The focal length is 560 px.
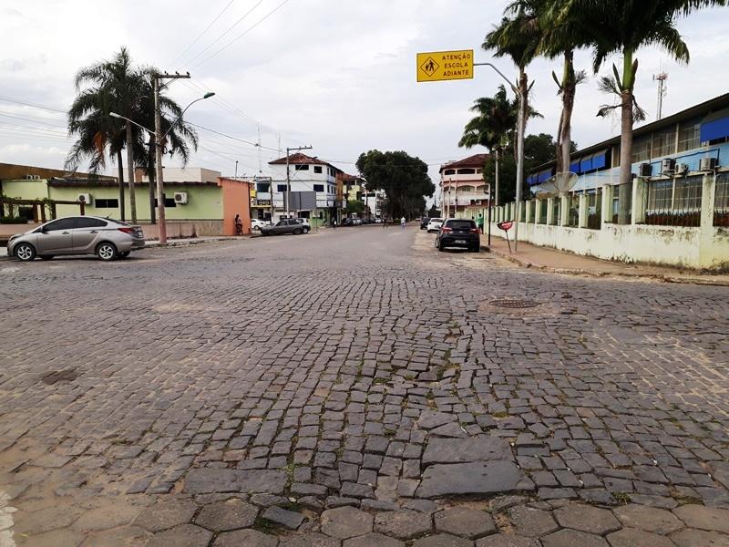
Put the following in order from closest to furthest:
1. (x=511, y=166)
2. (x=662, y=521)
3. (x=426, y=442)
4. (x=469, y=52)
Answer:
(x=662, y=521) → (x=426, y=442) → (x=469, y=52) → (x=511, y=166)

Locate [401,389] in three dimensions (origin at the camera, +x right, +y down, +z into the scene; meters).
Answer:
(0.33, 1.03, 4.93)

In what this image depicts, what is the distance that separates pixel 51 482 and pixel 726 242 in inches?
534

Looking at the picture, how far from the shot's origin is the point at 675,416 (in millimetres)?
4285

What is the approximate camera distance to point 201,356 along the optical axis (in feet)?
19.9

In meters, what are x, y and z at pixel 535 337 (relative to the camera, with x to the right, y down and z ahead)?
(2.10, 0.79, 6.82)

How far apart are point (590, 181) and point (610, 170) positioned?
3.90m

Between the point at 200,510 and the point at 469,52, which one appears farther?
the point at 469,52

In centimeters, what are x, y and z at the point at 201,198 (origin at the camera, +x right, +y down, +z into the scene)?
(-1251, -578, 4269)

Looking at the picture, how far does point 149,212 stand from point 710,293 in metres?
40.0

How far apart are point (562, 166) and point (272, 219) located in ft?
175

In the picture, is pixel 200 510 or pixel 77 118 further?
pixel 77 118

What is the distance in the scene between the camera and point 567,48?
20953mm

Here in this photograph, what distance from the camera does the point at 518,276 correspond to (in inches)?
540

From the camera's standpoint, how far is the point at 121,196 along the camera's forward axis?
118 ft

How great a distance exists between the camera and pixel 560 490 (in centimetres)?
320

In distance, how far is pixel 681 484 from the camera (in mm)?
3250

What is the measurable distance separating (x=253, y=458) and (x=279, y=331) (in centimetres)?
363

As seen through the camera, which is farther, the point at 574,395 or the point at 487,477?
the point at 574,395

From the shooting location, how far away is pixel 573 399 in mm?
4629

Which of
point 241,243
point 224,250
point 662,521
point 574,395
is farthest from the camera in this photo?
point 241,243

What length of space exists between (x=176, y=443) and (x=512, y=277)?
10.8 meters

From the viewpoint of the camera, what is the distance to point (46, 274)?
14.5 metres
